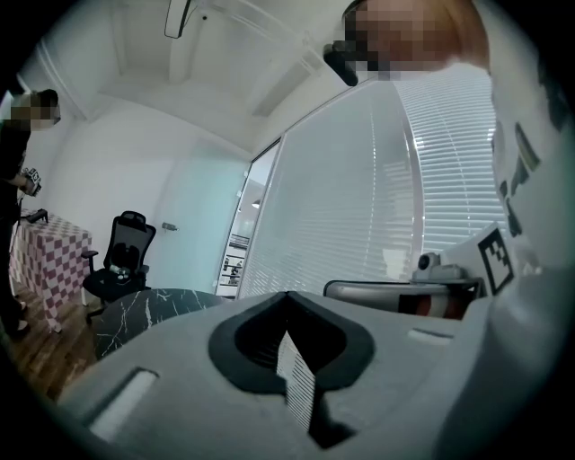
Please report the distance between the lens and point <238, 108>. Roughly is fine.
About 6 ft.
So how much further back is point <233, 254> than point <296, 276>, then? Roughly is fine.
About 5 ft.
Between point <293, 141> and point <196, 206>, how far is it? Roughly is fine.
About 5 ft.
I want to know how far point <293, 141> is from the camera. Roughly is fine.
About 4 ft.
